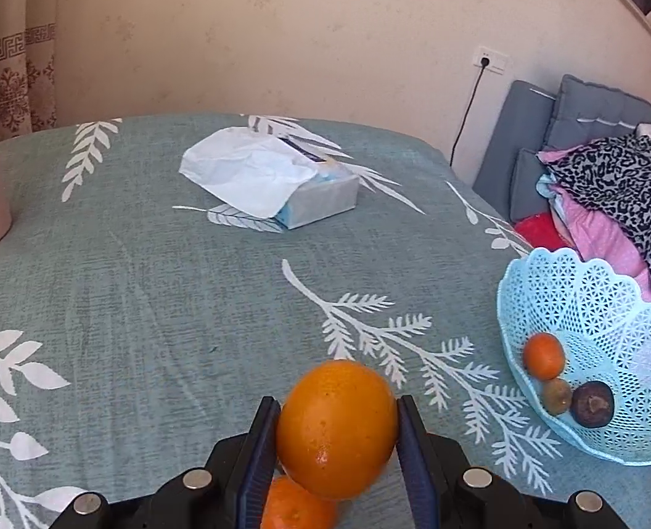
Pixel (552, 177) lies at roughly one hundred thirty-four centimetres from the camera.
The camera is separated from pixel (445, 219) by forty-four centimetres.
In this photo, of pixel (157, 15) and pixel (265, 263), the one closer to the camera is pixel (265, 263).
